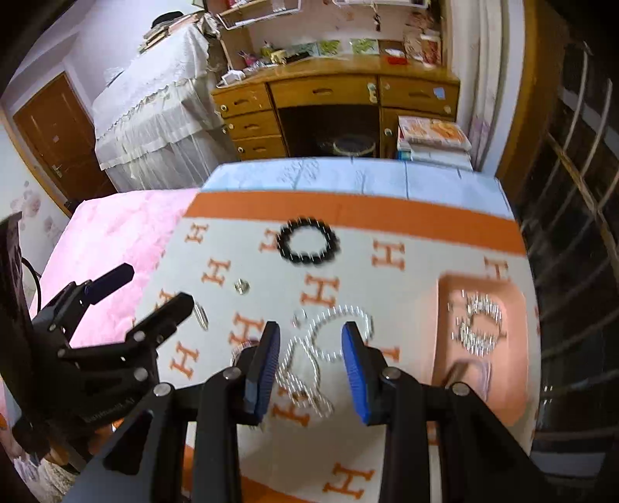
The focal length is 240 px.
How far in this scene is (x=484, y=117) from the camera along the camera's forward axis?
624 millimetres

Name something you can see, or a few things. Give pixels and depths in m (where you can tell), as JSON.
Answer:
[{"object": "pearl necklace", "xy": [329, 341]}, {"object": "H-patterned cloth", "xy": [426, 271], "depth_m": 0.295}, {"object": "pink tray", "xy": [443, 329], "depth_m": 0.247}]

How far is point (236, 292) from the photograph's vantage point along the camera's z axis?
33.4 centimetres

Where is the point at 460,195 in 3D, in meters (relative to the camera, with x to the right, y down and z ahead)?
(0.274, -0.129, 0.353)

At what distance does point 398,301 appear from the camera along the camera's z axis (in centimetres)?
28.3

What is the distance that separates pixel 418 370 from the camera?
233 millimetres

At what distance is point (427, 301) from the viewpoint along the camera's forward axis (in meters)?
0.274

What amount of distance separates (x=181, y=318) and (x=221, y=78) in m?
1.484

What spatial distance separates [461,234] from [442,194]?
9.3cm

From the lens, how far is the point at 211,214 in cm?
43.9

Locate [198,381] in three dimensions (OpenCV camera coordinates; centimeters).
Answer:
(-15.4, 15.9, 27.2)

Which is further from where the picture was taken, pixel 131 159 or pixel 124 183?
pixel 124 183

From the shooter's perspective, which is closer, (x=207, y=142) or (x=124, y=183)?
(x=207, y=142)

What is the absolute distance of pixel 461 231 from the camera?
314 millimetres

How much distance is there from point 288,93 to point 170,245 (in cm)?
90.1

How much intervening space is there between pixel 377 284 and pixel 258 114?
1123 mm

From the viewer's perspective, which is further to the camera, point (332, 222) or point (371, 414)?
point (332, 222)

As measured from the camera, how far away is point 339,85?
0.790m
